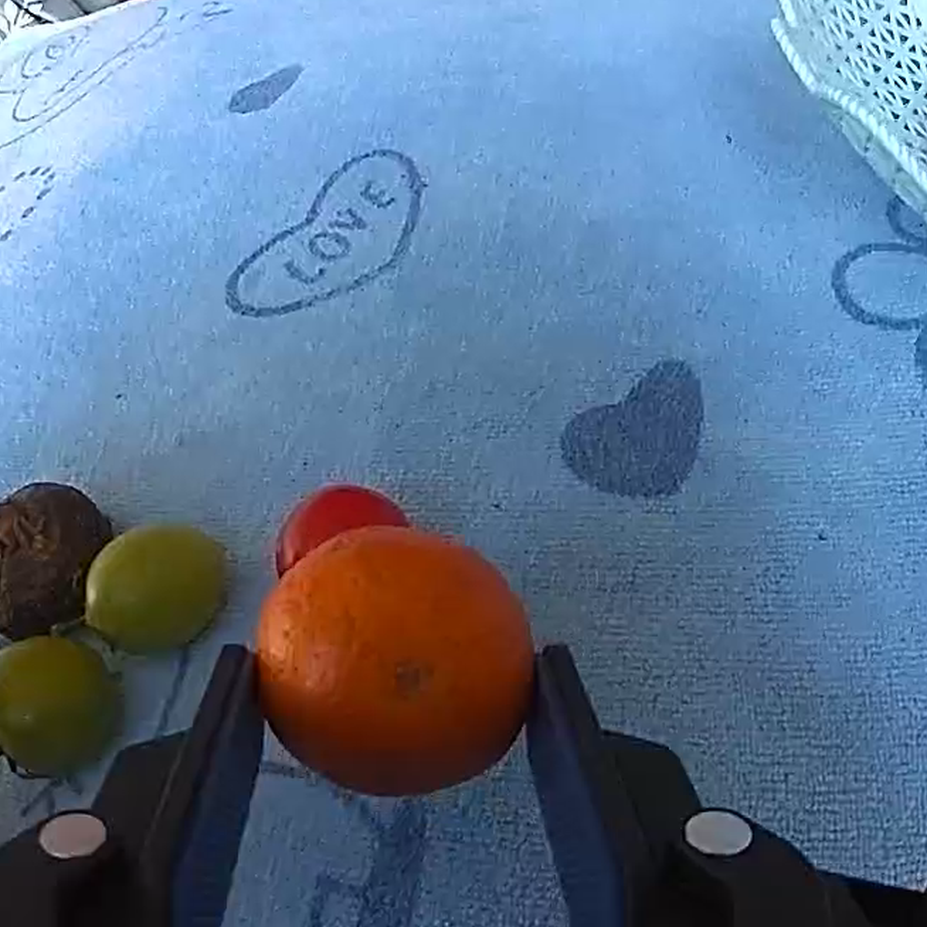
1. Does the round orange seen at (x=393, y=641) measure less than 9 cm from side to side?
Yep
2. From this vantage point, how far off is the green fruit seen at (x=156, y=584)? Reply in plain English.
Approximately 17.4 cm.
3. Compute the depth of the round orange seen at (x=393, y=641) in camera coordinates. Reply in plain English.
The depth is 10.9 cm.
